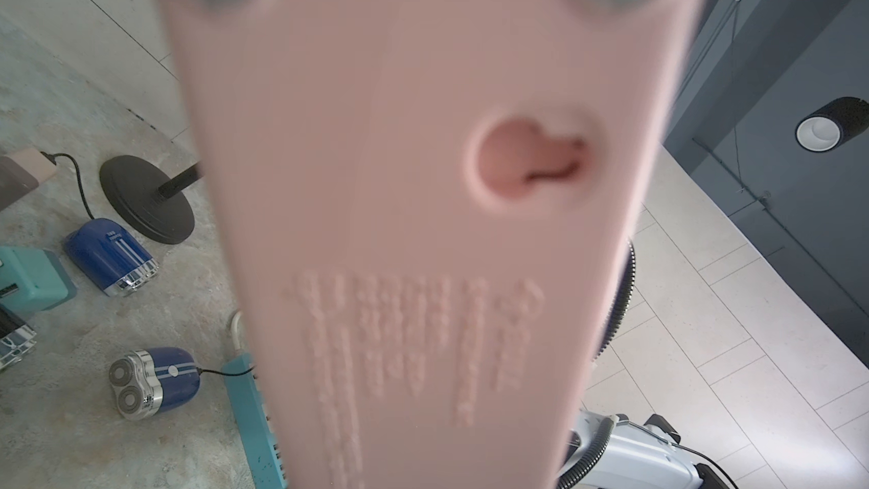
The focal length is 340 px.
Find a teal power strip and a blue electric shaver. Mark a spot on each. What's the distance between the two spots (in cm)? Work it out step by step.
Teal power strip: pixel (259, 430), depth ~ 37.7 cm
Blue electric shaver: pixel (153, 383), depth ~ 29.8 cm
Offset in the image plane ~ 9.3 cm
Depth offset = 37.7 - 29.8 = 7.9 cm
Distance = sqrt(offset in the image plane**2 + depth offset**2) = sqrt(9.3**2 + 7.9**2) = 12.2 cm
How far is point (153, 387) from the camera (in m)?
0.297
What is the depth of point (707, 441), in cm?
69.5
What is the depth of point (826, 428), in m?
0.666
